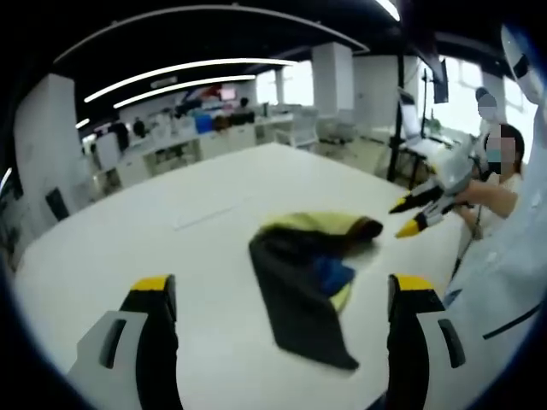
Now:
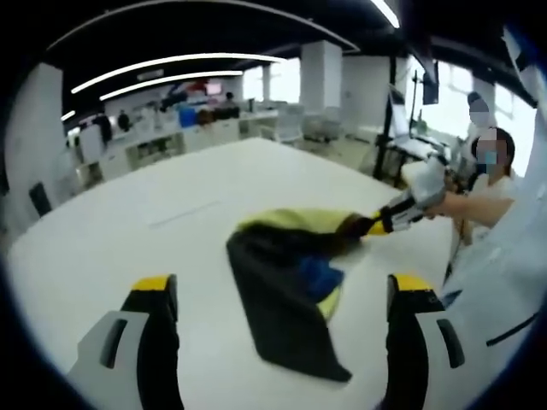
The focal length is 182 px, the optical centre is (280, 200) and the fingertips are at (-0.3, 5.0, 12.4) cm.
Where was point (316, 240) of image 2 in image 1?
[328, 241]
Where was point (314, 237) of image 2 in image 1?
[326, 239]
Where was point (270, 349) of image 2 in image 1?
[287, 339]
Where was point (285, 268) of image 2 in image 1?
[300, 267]
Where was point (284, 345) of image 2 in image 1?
[299, 336]
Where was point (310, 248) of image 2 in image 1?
[323, 248]
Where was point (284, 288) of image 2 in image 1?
[299, 284]
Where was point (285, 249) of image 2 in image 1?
[300, 250]
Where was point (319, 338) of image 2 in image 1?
[330, 330]
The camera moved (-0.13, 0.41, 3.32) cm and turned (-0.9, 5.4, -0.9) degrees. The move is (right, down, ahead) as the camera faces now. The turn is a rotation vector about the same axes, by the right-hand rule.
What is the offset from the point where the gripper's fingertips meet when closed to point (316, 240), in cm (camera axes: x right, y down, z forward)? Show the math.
Match in image 1: (328, 241)
Lens distortion: small
Without the rotation = (328, 241) rotated by (0.9, -5.4, 0.9) degrees = (309, 238)
Parallax in x = 309 − 316 = -7 px, too small to triangulate
Depth ≈ 31.4 cm
Right of the camera ≈ 6.5 cm
Down from the camera ≈ 7.2 cm
From the fingertips = (right, down, depth) − fingertips = (6.5, 7.2, 31.4) − (-0.3, 5.0, 12.4) = (6.8, 2.2, 19.0) cm
Between the fingers? no
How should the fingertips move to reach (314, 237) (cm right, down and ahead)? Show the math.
Match in image 1: (326, 239)
Lens distortion: small
Without the rotation = (326, 239) rotated by (0.9, -5.4, 0.9) degrees = (307, 236)
Parallax in x = 307 − 314 = -7 px, too small to triangulate
Depth ≈ 31.5 cm
Right of the camera ≈ 6.0 cm
Down from the camera ≈ 6.7 cm
From the fingertips = (right, down, depth) − fingertips = (6.0, 6.7, 31.5) − (-0.3, 5.0, 12.4) = (6.3, 1.7, 19.1) cm
Between the fingers? no
